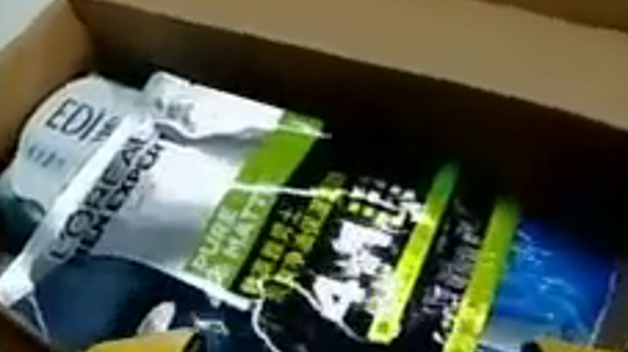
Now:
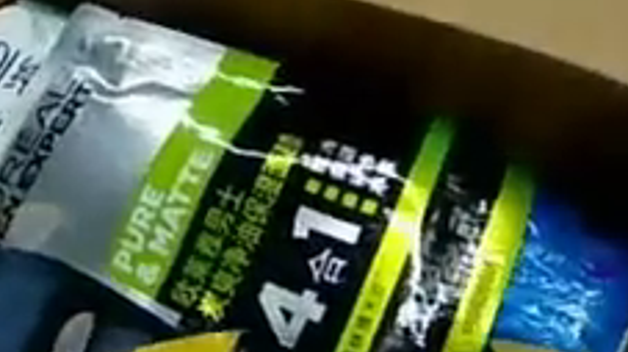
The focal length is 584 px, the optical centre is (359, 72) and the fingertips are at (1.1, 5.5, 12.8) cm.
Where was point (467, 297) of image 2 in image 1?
[473, 283]
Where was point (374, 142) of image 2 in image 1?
[400, 177]
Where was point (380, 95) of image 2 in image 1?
[404, 142]
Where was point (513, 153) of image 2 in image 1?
[504, 183]
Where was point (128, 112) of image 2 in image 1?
[202, 154]
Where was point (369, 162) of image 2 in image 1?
[396, 190]
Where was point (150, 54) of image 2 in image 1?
[217, 112]
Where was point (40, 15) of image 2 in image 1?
[117, 83]
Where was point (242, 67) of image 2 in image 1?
[296, 123]
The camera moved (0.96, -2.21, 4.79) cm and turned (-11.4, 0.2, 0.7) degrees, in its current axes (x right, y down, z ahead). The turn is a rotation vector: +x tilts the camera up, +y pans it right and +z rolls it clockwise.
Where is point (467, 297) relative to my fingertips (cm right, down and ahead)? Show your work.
In image 1: (473, 283)
Lens distortion: large, but it mostly cancels out here
Corrected for the turn = (473, 283) rotated by (11.4, -0.2, -0.7) degrees = (467, 158)
Parallax in y = 158 − 297 = -139 px
Pixels from centre = 158 − 72 = 86 px
Depth = (focal length × move down − pixels from centre × move ahead) ÷ parallax = (584 × (-2.21) − 86 × 4.79) ÷ (-139) = (-1290.64 − 411.94) ÷ (-139) = -1702.58 ÷ (-139) = 12.2 cm
Right of the camera ≈ 2.4 cm
Down from the camera ≈ 5.0 cm
From the fingertips = (right, down, depth) − fingertips = (2.4, 5.0, 12.2) − (1.1, 5.5, 12.8) = (1.3, -0.5, -0.6) cm
Between the fingers? yes
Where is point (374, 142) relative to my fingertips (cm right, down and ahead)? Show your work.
In image 1: (400, 177)
Lens distortion: small
Corrected for the turn = (400, 177) rotated by (11.4, -0.2, -0.7) degrees = (398, 59)
Parallax in y = 59 − 142 = -83 px
Pixels from centre = 59 − 72 = -13 px
Depth = (focal length × move down − pixels from centre × move ahead) ÷ parallax = (584 × (-2.21) − (-13) × 4.79) ÷ (-83) = (-1290.64 − (-62.27)) ÷ (-83) = -1228.37 ÷ (-83) = 14.8 cm
Right of the camera = (x − centre x) × depth ÷ focal length = (374 − 359) × 14.8 ÷ 584 = 0.4 cm
Down from the camera = (y − centre y) × depth ÷ focal length = (142 − 72) × 14.8 ÷ 584 = 1.8 cm
From the fingertips = (right, down, depth) − fingertips = (0.4, 1.8, 14.8) − (1.1, 5.5, 12.8) = (-0.7, -3.7, 2.0) cm
Between the fingers? no
